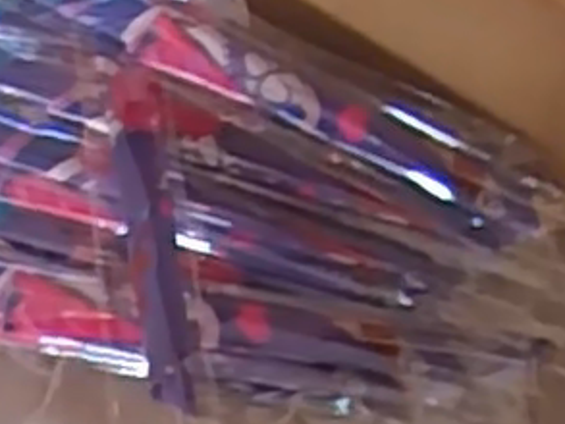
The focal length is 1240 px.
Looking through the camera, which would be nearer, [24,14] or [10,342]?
[10,342]

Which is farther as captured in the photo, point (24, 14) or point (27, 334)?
point (24, 14)

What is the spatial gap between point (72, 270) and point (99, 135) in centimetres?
13.0

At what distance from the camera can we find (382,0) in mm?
1093

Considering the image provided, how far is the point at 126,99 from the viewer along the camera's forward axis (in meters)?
1.168

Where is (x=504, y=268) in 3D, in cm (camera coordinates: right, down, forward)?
(19.2, 4.9, 112.7)

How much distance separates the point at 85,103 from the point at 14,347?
236 mm

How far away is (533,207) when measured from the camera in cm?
112.3

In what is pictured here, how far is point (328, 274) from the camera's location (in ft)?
3.643

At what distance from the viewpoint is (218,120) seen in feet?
3.808

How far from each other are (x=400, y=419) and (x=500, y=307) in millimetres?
134

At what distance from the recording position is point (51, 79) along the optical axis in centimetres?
117.7

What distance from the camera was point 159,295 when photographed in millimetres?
1069

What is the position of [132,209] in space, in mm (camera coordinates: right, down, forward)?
(-136, -2, 1115)

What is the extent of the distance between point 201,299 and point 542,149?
1.114ft

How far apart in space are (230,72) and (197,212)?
0.138 metres

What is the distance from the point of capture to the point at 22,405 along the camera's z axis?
41.68 inches

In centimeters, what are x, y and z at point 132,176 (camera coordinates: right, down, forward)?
(-13.8, -3.2, 112.9)

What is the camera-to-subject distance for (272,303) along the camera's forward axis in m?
1.105

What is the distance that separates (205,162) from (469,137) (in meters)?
0.250
